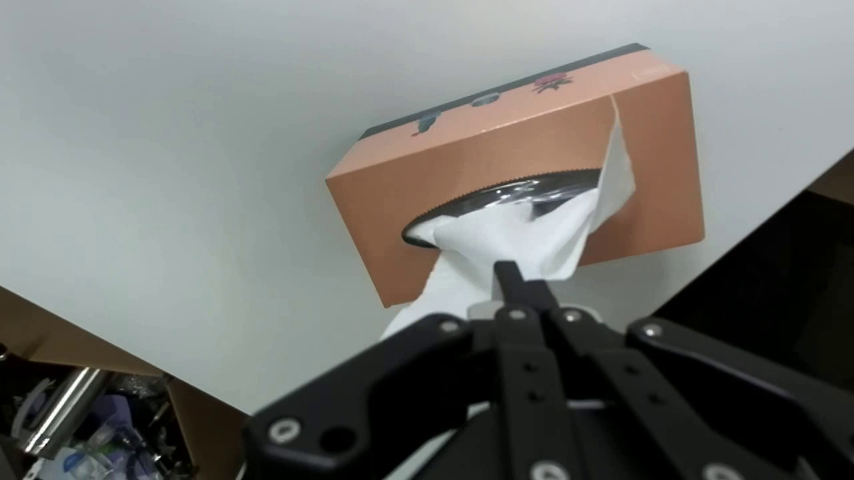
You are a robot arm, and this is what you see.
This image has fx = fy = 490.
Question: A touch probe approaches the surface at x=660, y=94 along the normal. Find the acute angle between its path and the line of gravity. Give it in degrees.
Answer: 1

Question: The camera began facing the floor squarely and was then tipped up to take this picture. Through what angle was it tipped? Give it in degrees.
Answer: 30

